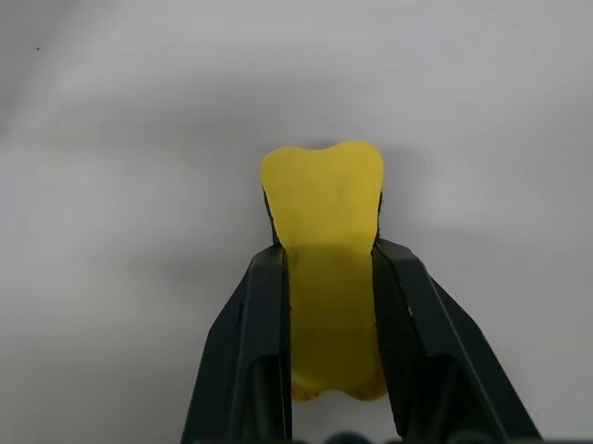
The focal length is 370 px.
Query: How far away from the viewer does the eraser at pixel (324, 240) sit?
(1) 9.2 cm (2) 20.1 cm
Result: (1)
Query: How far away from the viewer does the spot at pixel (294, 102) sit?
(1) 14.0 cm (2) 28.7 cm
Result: (1)
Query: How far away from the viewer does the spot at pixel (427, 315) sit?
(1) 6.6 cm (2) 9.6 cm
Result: (1)
